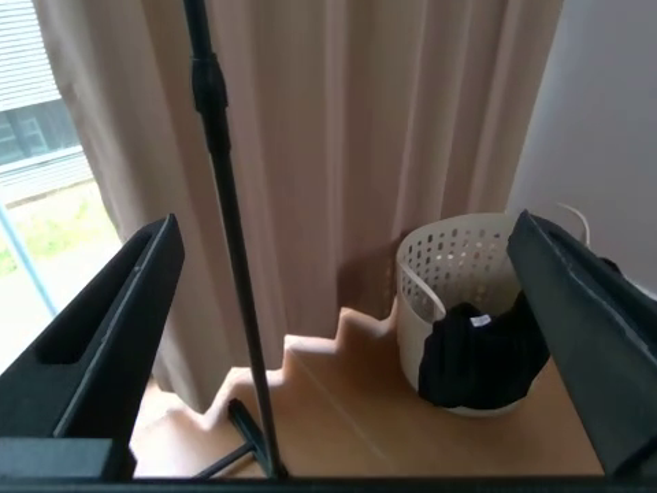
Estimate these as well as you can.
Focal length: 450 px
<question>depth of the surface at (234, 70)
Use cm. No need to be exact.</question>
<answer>74</answer>
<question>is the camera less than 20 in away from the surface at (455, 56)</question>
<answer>No</answer>
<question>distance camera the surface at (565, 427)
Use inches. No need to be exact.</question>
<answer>40</answer>
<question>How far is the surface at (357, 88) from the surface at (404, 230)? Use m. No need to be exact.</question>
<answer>0.39</answer>
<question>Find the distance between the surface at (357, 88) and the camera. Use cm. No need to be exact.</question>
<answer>90</answer>
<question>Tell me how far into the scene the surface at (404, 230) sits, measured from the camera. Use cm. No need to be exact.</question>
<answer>114</answer>
